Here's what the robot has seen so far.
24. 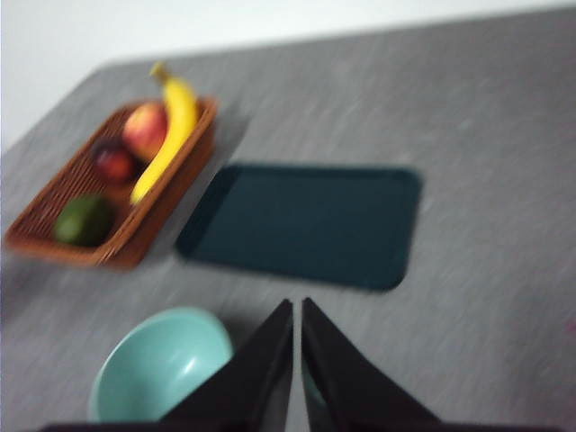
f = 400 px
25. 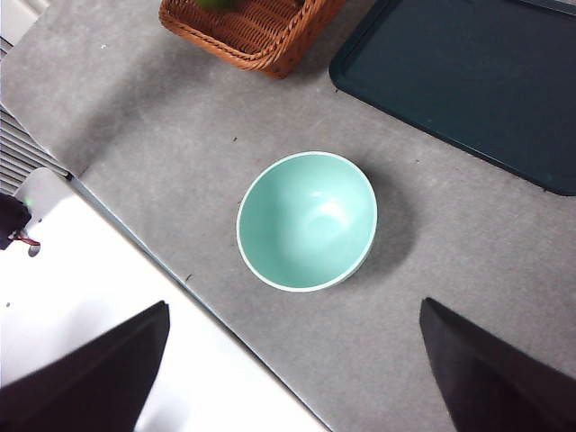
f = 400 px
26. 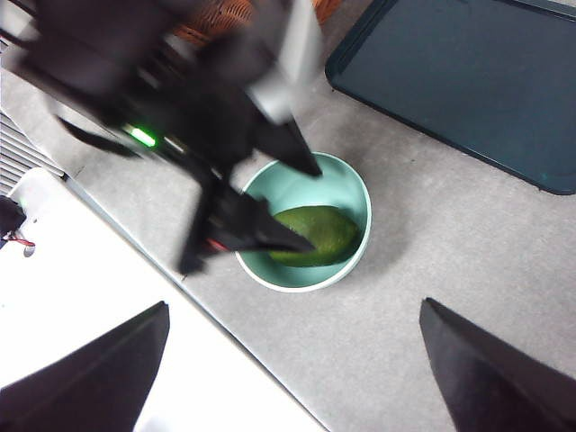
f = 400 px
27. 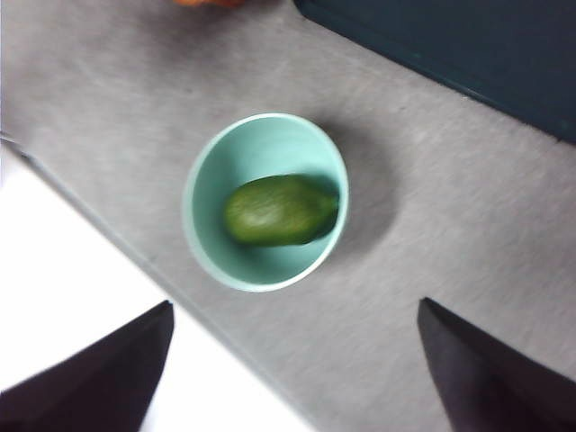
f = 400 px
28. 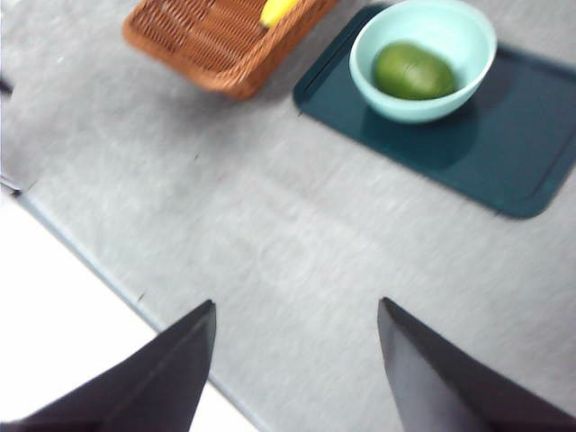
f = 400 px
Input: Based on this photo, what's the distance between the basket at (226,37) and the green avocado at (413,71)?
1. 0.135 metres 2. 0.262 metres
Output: 2.
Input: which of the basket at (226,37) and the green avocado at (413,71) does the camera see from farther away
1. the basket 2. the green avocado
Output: 1.
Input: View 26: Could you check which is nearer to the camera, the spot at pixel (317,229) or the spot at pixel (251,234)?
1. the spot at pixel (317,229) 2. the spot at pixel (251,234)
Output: 2.
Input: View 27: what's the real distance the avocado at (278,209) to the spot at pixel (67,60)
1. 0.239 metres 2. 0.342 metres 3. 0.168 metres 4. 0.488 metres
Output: 2.
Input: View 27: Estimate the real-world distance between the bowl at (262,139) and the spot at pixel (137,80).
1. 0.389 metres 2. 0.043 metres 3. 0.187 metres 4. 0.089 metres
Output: 3.
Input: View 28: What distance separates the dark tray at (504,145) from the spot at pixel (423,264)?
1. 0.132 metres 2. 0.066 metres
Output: 1.
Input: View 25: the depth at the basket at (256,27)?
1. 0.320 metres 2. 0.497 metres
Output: 2.
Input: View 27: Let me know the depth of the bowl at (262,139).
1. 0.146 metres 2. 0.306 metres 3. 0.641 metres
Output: 2.
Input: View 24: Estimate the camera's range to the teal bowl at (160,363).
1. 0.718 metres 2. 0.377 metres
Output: 2.
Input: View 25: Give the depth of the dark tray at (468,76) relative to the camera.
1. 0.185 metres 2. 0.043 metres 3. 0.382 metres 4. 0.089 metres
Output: 3.
